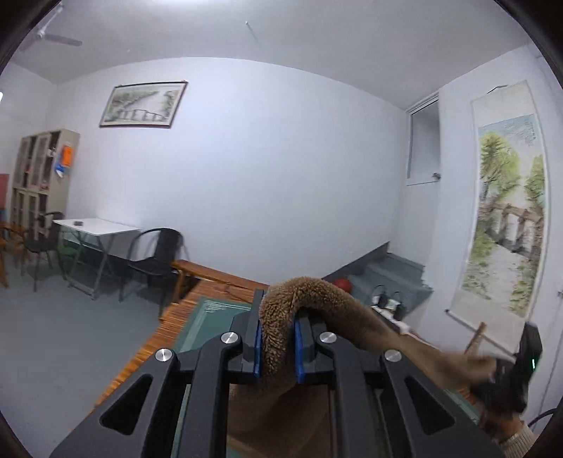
How far does the desk @ (188,306) sit from the spot at pixel (399,127)?
1: 3.08 m 2: 1.46 m
Answer:
1
How far away from the viewer does the desk @ (188,306) sit?
1: 0.44 m 2: 0.68 m 3: 1.07 m
Answer:
2
Camera distance of the spot at pixel (267,86)?
1: 3.25 m 2: 8.14 m 3: 5.15 m 4: 2.06 m
Answer:
4
From where the camera is, is the spot at pixel (399,127) the more distant one compared to the spot at pixel (359,312)?
1: No 2: Yes
Answer:
2
